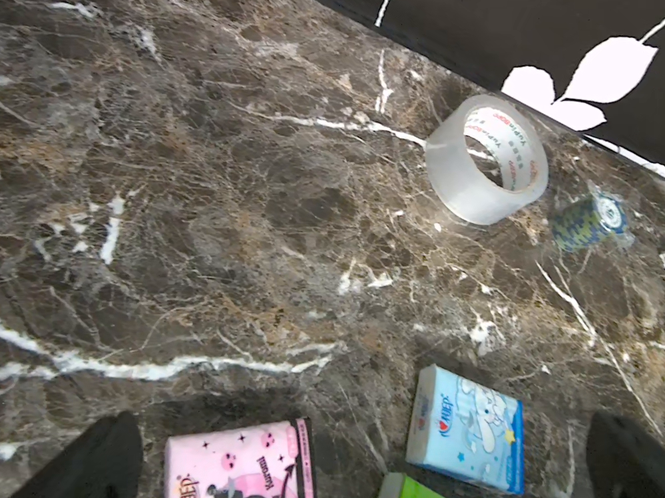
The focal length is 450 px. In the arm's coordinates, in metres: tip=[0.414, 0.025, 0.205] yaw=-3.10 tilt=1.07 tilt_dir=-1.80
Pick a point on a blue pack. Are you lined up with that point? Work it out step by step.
Blue pack: pixel (467, 428)
Going straight down, the gripper lands at: (229, 455)
Offset right in the picture ≈ 0.143 m
Offset up in the picture ≈ 0.015 m
Picture right, in the arm's axes = (cos(yaw), sin(yaw)) = (cos(-3.10), sin(-3.10)) = (-0.999, -0.042)
Picture up, in the arm's axes = (-sin(yaw), cos(yaw)) = (0.042, -0.999)
Move = offset right · picture right + offset up · picture up = 0.143 · (-0.999, -0.042) + 0.015 · (0.042, -0.999) = (-0.142, -0.021) m
Goal = tip + move = (0.414, 0.025) + (-0.142, -0.021) = (0.272, 0.004) m
Distance to move = √((-0.142)² + (-0.021)²) = 0.144 m
Lined up (within 0.02 m)? 0.144 ≥ 0.02, so no
